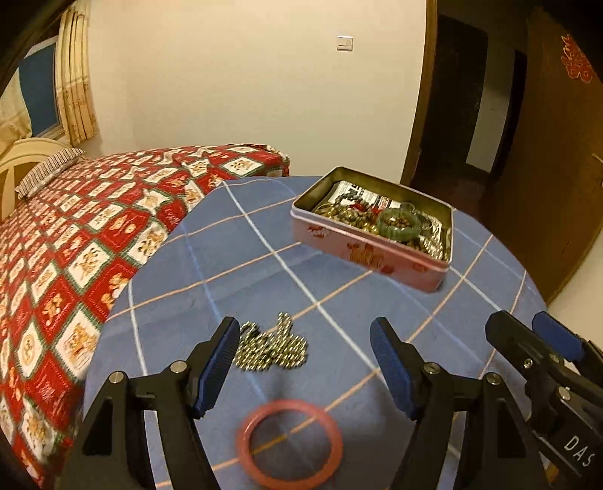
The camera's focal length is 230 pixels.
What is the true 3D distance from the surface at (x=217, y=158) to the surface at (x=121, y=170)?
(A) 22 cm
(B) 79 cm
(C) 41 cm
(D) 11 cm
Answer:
(C) 41 cm
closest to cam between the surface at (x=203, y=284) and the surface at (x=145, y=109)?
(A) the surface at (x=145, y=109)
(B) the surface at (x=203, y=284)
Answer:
(B) the surface at (x=203, y=284)
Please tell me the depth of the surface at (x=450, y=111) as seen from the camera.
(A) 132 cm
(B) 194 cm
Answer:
(B) 194 cm
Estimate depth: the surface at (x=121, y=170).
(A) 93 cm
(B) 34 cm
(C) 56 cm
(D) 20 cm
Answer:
(C) 56 cm
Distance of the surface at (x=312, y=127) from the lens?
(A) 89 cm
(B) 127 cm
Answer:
(B) 127 cm
